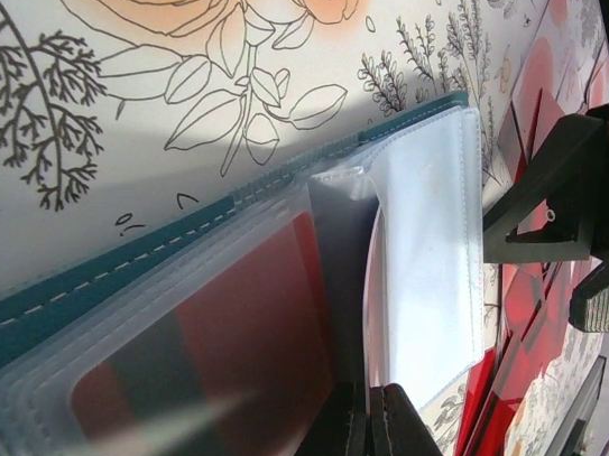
(1) does the spot at (427,146) exceed 52 mm in distance from the camera
Answer yes or no.
Solution: Yes.
(2) For the log: distance between the spot at (184,99) and the spot at (408,326) in mm?
Solution: 92
(3) the spot at (15,391) or the spot at (451,243) nearer to camera
Solution: spot at (15,391)
(4) Determine whether the spot at (184,99) or the spot at (408,326) is closer to the camera.
Solution: spot at (184,99)
(5) Estimate the real-world distance between the spot at (485,360) and the spot at (195,118). (Unit: mm)
Solution: 205
(6) Need depth of the spot at (195,118) from the camera. (Unit: mm)
Solution: 85
(7) please estimate depth for the spot at (485,360)
(Unit: mm)
Solution: 236
(8) What distance separates the spot at (451,243) from the spot at (427,146) in mm?
Solution: 35
